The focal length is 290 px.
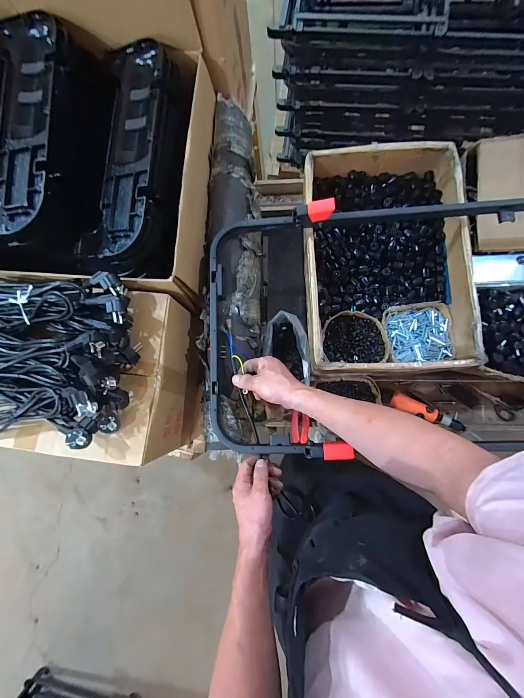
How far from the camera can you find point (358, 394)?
2.502ft

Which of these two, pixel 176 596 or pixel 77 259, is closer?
pixel 77 259

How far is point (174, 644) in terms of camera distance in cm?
134.0

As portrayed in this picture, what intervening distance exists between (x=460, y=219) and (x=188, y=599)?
71.63 inches

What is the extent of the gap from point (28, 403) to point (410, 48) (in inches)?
66.64

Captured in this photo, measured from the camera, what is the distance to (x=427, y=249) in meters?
0.74

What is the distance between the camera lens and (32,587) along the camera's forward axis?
1.47 meters

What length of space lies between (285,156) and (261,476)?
5.422ft

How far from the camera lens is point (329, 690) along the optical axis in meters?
0.26

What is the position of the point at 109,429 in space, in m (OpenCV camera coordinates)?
(-0.281, 0.149, 0.539)

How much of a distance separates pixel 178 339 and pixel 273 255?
0.39m

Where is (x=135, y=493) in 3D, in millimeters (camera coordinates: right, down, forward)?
(-651, 742, 1498)

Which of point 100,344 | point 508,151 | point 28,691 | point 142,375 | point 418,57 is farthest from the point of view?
point 28,691

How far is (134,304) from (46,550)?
5.427 ft

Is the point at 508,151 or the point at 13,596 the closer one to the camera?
the point at 508,151

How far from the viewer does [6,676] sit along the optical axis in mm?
1551

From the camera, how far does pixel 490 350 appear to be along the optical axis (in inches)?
28.55

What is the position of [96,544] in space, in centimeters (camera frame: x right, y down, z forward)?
(-84.5, 100.0, 148.7)

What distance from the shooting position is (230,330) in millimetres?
626

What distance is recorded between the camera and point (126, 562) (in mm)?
1456

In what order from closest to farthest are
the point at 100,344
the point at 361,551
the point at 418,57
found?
the point at 361,551
the point at 100,344
the point at 418,57

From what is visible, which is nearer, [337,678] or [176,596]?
[337,678]

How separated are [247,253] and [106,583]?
1.76m
